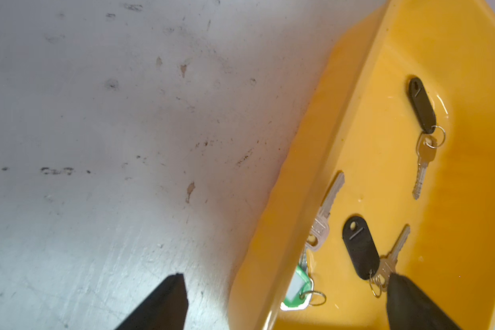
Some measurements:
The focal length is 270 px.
[INFO] the box seen at (479, 195) L/R: Right.
[INFO] L/R offset to the black key seen at (360, 249): Right 2.2 in.
